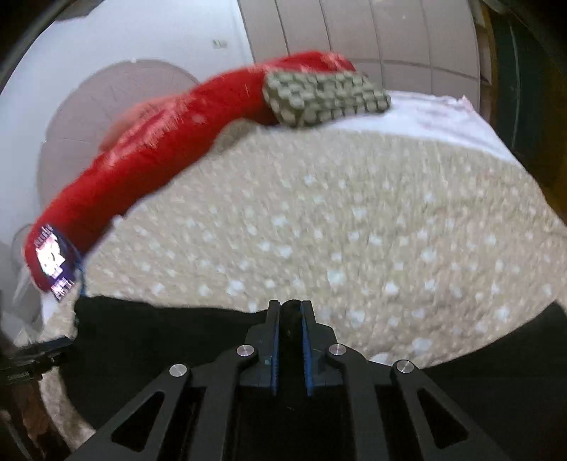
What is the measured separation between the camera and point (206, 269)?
0.739 feet

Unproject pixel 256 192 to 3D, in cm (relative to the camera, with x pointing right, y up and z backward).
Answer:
(-4.2, 8.8, -31.4)

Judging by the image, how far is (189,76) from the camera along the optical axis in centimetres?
115.3

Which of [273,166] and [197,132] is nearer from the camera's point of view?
[273,166]

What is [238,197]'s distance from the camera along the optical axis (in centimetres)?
31.6

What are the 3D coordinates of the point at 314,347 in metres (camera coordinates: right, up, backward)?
(0.012, -0.038, -0.081)

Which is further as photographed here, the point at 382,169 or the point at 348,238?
the point at 382,169

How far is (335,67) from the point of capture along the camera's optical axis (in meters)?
0.78

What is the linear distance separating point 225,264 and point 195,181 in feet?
0.89

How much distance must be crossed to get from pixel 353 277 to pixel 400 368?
0.408ft

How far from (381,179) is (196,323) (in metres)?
0.28

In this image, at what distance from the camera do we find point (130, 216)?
0.35 metres

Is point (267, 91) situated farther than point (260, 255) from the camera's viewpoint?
Yes

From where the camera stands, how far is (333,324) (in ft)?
0.51

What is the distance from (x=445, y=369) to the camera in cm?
10.7

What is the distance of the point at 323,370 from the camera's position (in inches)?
2.73

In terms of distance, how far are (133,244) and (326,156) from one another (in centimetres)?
34.8

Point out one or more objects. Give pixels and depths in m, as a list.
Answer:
- pants [170, 330]: 0.157 m
